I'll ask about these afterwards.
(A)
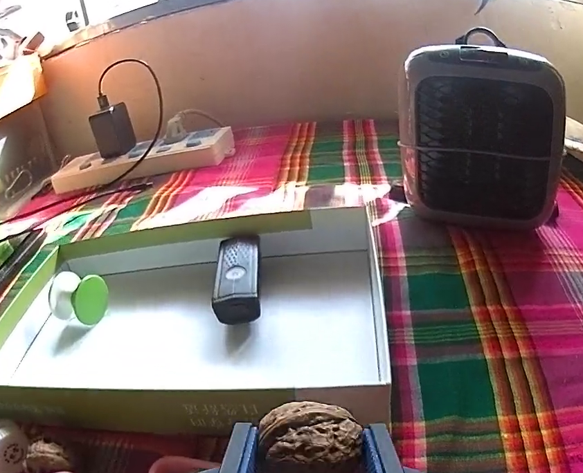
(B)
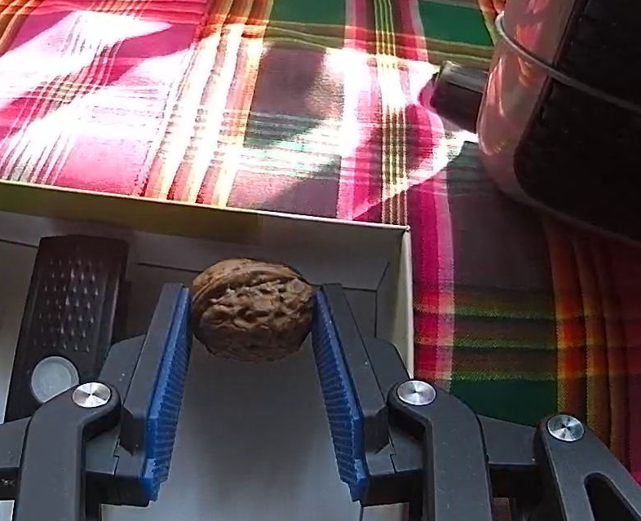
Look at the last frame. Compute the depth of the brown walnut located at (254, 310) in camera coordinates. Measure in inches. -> I'd say 4.4 inches.
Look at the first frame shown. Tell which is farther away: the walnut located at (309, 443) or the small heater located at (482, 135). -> the small heater
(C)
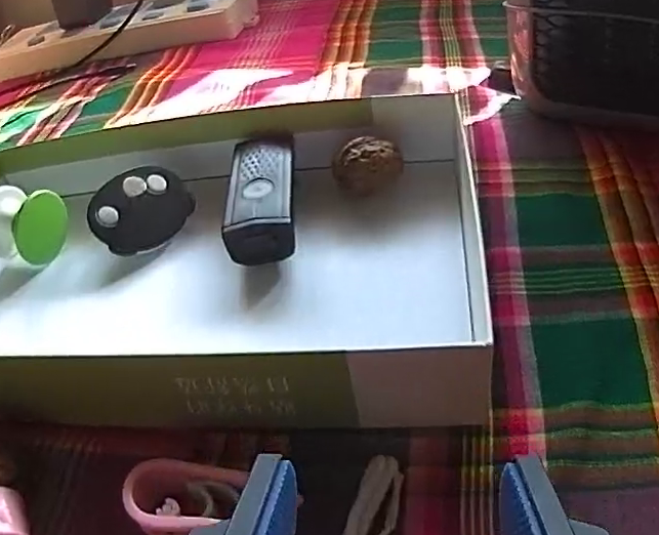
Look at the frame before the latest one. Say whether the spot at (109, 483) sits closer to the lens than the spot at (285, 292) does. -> Yes
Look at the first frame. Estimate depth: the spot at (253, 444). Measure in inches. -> The camera is 4.0 inches from the spot at (253, 444).
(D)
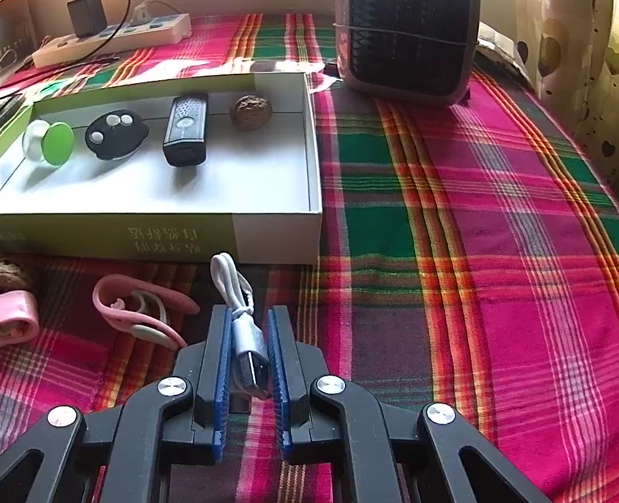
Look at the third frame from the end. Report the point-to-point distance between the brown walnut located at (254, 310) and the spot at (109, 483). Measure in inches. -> Looks like 2.1 inches.
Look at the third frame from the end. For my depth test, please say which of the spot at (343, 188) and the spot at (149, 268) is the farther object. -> The spot at (343, 188) is farther.
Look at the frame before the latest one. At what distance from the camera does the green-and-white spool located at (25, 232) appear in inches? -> The depth is 10.1 inches.
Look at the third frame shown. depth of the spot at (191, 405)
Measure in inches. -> The spot at (191, 405) sits about 7.2 inches away.
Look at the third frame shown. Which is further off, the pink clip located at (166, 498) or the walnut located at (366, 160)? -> The more distant is the walnut.
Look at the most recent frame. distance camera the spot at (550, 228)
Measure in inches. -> About 8.0 inches.
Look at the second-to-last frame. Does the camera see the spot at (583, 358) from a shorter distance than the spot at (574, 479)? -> No
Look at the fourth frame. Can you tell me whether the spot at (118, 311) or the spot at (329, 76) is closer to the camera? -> The spot at (118, 311), it seems.
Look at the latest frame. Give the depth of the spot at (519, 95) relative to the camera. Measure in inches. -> I'd estimate 13.1 inches.
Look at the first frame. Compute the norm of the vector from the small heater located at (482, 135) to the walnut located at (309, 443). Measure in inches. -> Roughly 9.3 inches in a straight line.
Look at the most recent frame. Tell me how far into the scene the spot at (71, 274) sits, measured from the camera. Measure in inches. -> 6.5 inches or so.
